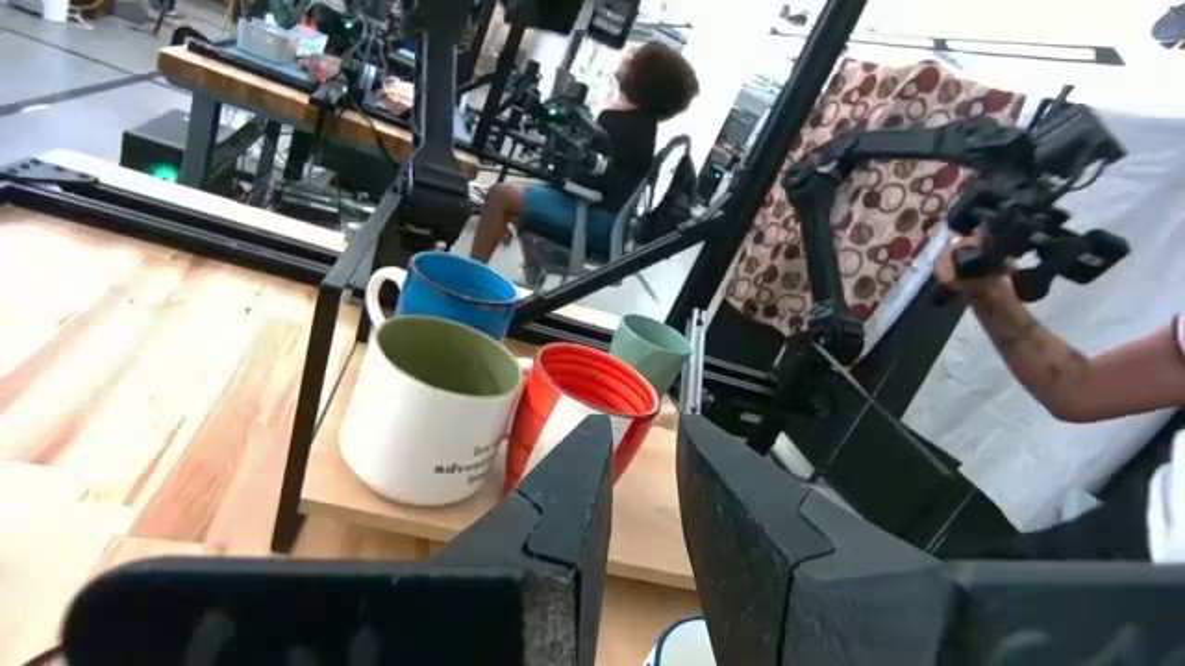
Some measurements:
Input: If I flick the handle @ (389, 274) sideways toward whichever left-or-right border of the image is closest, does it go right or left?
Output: Left.
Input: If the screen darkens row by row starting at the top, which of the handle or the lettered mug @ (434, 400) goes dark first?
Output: The handle.
